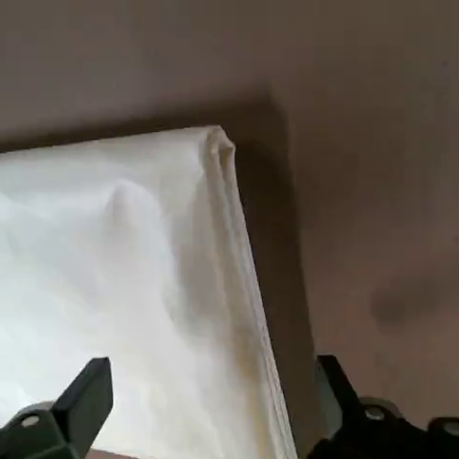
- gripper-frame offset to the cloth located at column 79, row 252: 65 mm to the left, 42 mm up and 22 mm forward.
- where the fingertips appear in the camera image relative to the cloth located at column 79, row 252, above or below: Below.
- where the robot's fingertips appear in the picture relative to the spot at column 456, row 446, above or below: Above.
